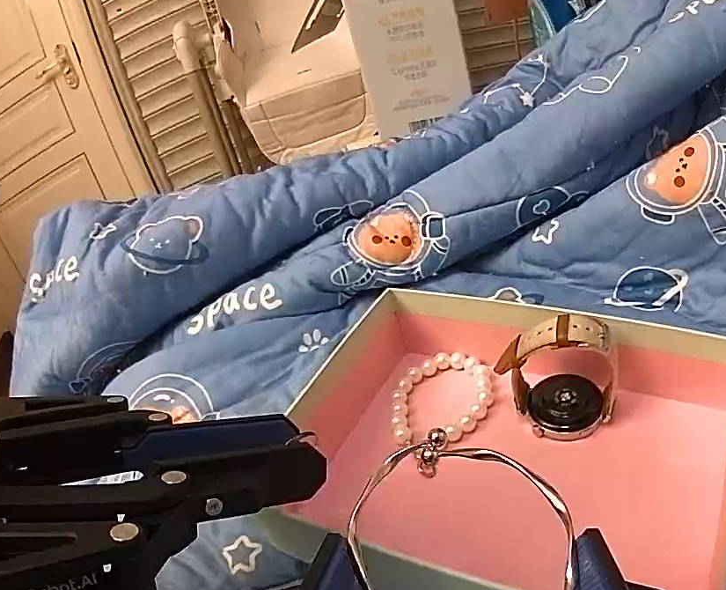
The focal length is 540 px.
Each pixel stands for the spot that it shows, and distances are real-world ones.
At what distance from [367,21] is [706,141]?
39.6 centimetres

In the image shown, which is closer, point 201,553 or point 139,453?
point 139,453

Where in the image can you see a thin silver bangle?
[467,546]

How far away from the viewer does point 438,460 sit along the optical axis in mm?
256

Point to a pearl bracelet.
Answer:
(443, 396)

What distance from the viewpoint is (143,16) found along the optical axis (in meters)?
1.204

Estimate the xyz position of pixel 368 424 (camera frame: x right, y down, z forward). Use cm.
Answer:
(0.2, 7.0, 29.0)

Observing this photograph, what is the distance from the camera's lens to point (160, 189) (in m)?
1.473

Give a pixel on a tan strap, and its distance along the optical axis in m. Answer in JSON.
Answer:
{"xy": [589, 331], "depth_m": 0.223}

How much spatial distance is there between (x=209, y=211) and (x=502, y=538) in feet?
0.927

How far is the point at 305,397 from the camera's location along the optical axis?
9.98 inches

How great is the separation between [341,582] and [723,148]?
296 mm

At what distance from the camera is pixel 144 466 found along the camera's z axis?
0.517 feet

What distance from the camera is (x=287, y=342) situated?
353mm

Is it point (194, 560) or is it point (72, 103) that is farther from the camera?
point (72, 103)

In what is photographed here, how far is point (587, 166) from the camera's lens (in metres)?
0.325

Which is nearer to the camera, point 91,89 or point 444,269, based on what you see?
point 444,269

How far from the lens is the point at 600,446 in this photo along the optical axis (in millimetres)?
235

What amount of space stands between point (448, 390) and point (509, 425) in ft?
0.145

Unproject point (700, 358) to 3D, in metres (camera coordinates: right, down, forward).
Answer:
(0.160, 0.025, 0.220)
